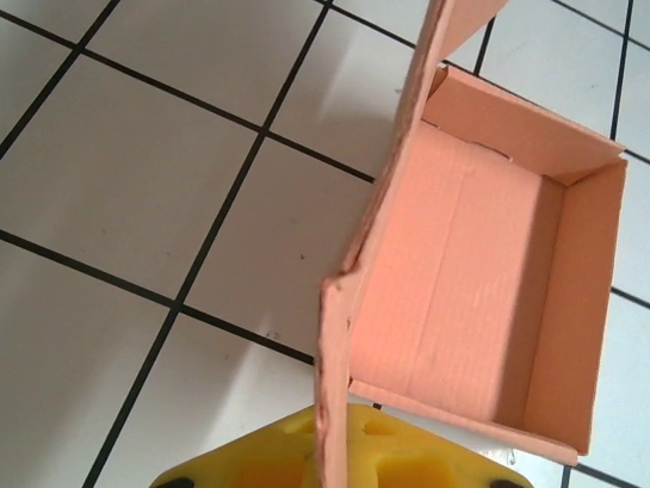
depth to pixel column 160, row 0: 25.9 cm
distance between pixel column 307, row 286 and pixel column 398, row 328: 4.8 cm
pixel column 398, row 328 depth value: 22.4 cm
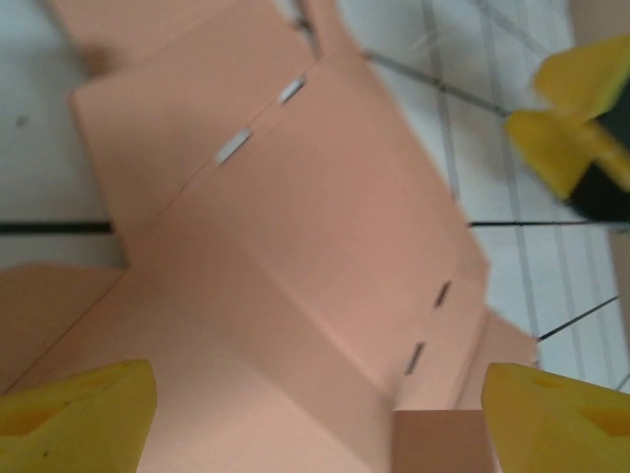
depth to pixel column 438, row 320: 23.2 cm
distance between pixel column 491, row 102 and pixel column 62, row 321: 35.2 cm
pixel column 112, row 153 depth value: 12.8 cm
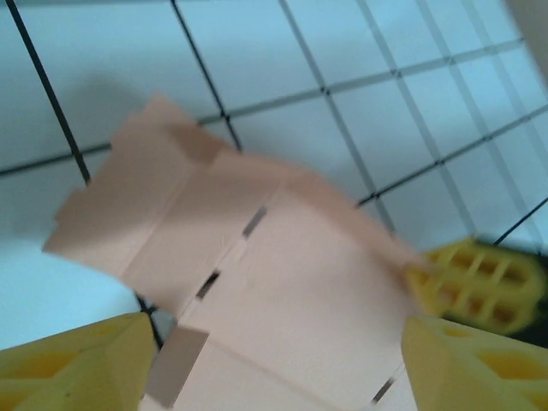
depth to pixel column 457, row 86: 38.6 cm
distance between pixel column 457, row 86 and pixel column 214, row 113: 30.1 cm
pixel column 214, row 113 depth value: 24.1 cm
